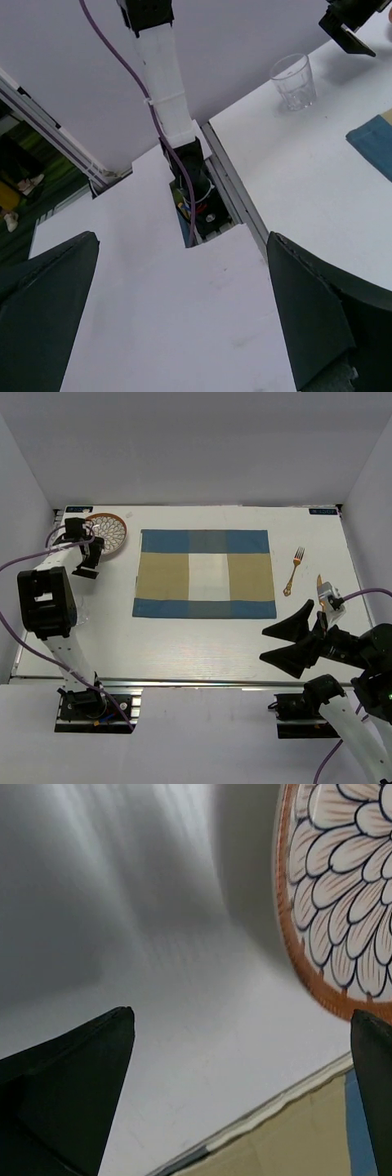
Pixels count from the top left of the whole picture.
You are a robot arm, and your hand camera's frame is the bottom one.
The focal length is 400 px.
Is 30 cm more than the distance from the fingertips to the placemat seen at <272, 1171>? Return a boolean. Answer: True
